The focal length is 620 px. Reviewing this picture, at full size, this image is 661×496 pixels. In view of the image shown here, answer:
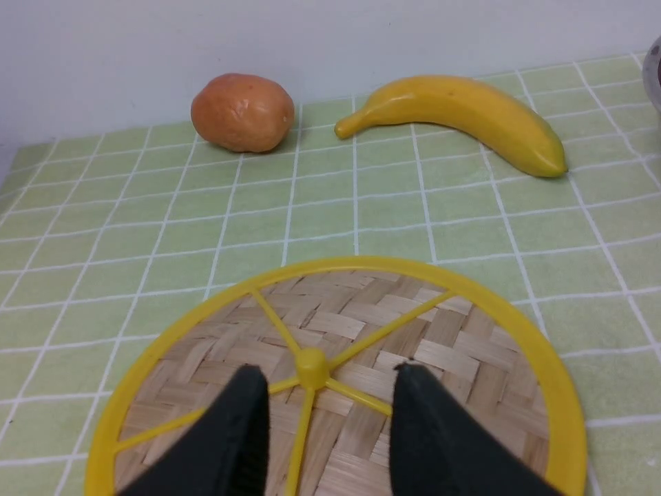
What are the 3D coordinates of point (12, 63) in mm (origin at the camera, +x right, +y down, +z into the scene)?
(-258, -150, 504)

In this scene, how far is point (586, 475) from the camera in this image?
0.236 metres

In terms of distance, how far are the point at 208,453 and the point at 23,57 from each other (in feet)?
1.679

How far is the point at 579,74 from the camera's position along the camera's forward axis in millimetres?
483

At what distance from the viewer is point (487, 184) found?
394 millimetres

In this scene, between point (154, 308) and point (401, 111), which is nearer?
point (154, 308)

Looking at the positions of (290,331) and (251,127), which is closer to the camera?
(290,331)

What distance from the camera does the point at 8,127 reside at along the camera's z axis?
542mm

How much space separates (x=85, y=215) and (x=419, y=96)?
0.840 feet

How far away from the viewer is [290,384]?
284mm

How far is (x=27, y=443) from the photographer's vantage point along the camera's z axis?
0.971ft

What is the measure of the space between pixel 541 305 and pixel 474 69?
0.263m

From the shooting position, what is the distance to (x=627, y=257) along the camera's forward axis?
325 mm

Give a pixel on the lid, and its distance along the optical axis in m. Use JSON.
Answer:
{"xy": [423, 331], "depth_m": 0.298}

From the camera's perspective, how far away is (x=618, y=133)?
41.4cm

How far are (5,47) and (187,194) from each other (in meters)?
0.203

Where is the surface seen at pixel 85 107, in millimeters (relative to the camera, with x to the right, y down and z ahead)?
(-210, -120, 531)

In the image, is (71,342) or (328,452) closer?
(328,452)
